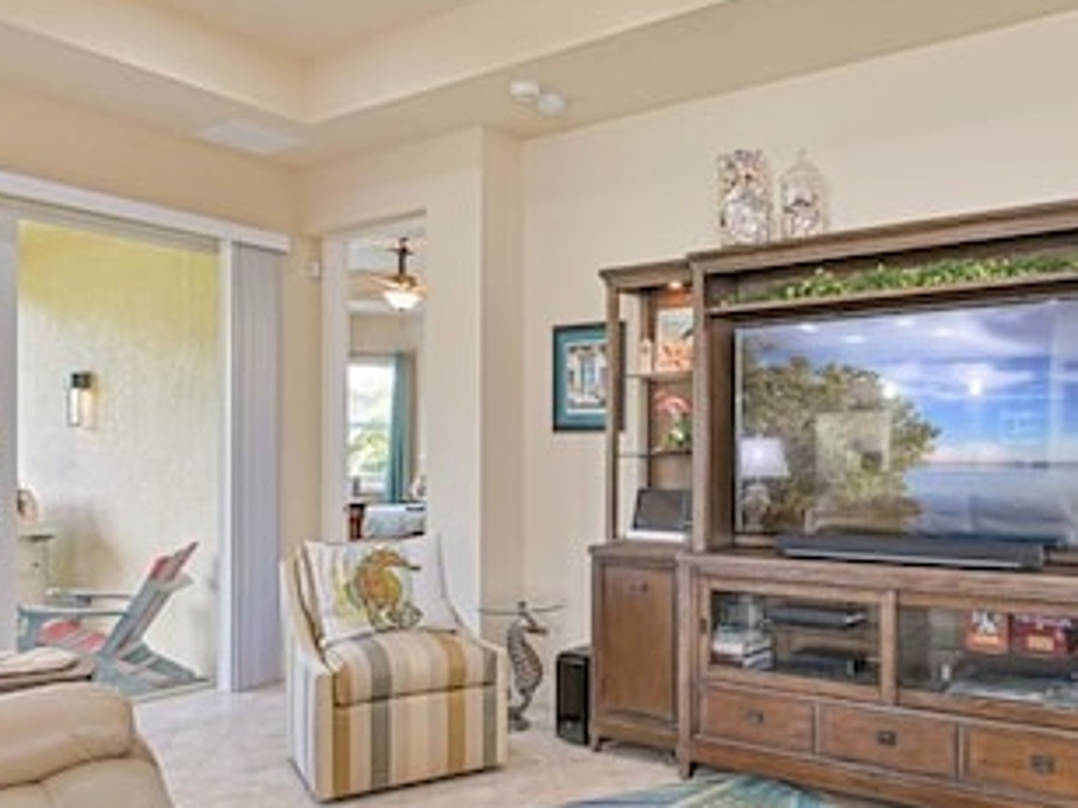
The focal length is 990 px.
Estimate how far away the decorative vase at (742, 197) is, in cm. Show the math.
Edges: (744, 148), (746, 244)
Physical size ≈ 39.5 cm
Size in pixels = √((746 − 744)² + (244 − 148)²) = 96 px
Distance = focal length × physical size / size in pixels = 990 × 39.5 / 96 = 407.3 cm
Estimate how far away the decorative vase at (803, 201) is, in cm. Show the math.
Edges: (800, 154), (805, 237)
Physical size ≈ 33.9 cm
Size in pixels = √((805 − 800)² + (237 − 154)²) = 83 px
Distance = focal length × physical size / size in pixels = 990 × 33.9 / 83 = 404.3 cm
